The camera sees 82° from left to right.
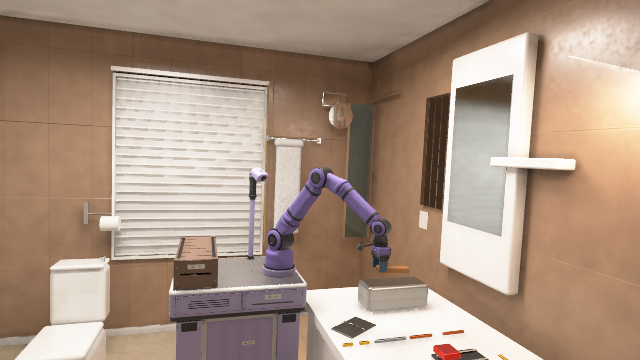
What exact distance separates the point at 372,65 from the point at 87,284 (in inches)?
122.74

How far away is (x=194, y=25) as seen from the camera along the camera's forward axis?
2876mm

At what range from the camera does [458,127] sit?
2323 mm

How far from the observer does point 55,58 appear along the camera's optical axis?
295.8cm

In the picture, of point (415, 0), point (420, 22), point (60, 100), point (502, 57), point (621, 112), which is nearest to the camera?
point (621, 112)

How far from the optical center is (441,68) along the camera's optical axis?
2.65 m

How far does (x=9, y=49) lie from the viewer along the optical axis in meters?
2.87

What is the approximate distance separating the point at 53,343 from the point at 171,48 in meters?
2.37

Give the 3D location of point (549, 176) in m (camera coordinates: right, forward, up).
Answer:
(1.110, 1.796, 0.017)

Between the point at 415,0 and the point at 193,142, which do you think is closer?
the point at 415,0

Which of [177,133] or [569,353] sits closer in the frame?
[569,353]

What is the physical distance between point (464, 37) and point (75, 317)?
3.35 m

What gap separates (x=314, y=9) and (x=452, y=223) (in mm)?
1661

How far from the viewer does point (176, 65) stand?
3.22 meters

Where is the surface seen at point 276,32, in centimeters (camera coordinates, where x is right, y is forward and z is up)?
(-34.6, 295.7, 117.5)

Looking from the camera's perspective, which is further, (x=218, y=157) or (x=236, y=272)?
(x=218, y=157)

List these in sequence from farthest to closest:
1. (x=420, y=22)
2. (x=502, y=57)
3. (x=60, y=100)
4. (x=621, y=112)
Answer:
(x=60, y=100) > (x=420, y=22) > (x=502, y=57) > (x=621, y=112)

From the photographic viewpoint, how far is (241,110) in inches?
133.88

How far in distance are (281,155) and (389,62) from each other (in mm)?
1310

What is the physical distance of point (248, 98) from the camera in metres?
3.41

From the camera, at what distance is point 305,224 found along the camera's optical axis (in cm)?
367.0

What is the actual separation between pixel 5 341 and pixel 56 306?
0.82m

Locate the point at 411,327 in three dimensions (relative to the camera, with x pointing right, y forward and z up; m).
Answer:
(0.458, 1.857, -0.738)
